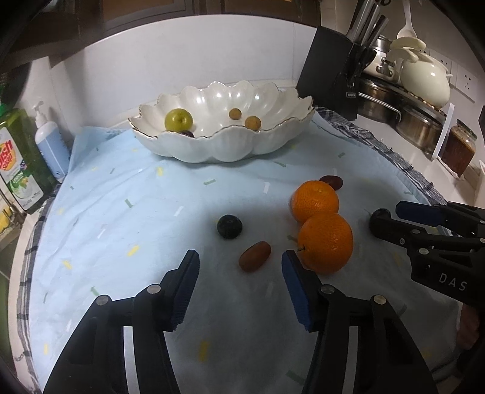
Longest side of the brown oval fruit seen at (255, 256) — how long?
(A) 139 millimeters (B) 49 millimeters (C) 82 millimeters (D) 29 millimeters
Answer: (D)
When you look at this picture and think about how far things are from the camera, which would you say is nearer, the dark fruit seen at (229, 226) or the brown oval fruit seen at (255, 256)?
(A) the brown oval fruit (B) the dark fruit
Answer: (A)
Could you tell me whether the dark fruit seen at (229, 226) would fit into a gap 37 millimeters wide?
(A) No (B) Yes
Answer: (B)
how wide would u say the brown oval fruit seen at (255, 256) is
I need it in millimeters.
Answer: 17 millimeters
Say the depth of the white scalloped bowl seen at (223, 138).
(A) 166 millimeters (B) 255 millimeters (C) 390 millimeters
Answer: (A)
